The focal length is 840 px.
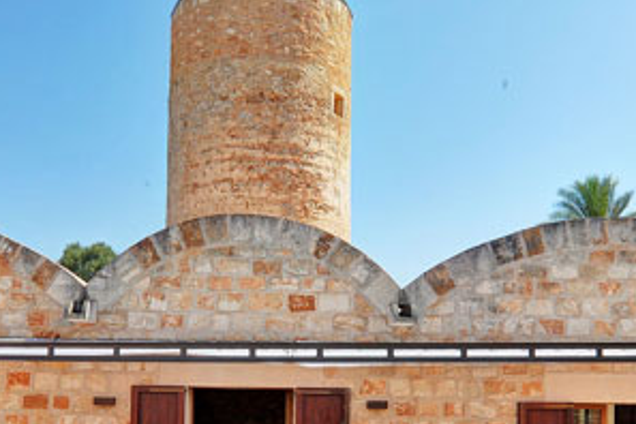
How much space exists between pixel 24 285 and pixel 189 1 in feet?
22.5

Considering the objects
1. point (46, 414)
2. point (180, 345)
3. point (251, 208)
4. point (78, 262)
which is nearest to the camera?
point (180, 345)

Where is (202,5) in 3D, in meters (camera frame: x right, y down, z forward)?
(-1.85, -3.22, 13.75)

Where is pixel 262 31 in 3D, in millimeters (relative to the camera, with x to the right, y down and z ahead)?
(-874, -2712, 13279)

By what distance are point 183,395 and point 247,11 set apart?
23.3ft

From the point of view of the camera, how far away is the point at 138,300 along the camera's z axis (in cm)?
857

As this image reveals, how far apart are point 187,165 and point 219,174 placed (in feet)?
2.10

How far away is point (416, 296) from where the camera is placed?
874 cm

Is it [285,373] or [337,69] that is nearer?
[285,373]

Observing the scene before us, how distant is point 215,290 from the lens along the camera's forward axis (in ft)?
28.2

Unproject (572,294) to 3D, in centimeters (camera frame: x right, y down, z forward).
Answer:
(262, 87, 887)

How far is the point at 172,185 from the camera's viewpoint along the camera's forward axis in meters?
13.7

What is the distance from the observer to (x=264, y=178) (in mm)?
12859

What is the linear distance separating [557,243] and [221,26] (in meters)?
6.80

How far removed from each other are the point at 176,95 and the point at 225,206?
2.17 meters

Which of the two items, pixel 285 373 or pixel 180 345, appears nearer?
pixel 180 345

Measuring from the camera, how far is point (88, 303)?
8468 mm

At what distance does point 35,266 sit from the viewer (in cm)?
863

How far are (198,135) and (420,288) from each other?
5702mm

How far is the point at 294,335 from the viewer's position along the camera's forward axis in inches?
335

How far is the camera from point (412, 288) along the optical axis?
28.8ft

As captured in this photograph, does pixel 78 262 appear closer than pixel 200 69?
No

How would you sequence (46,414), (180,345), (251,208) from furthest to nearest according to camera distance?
(251,208), (46,414), (180,345)
